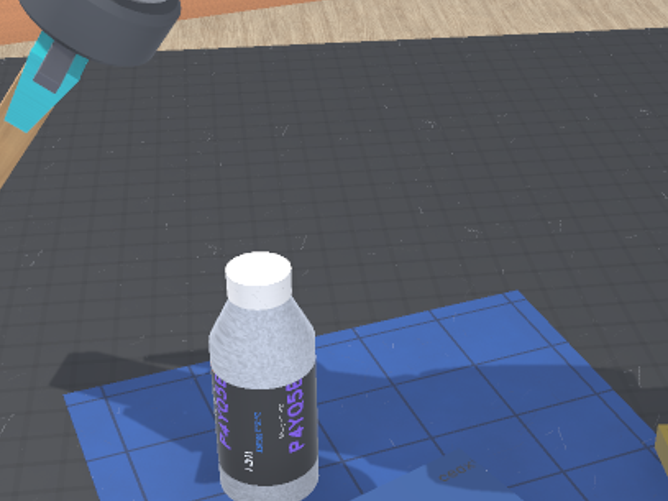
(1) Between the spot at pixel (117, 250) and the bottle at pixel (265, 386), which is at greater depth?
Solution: spot at pixel (117, 250)
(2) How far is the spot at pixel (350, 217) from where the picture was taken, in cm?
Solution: 87.8
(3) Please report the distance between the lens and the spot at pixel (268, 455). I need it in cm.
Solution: 60.4
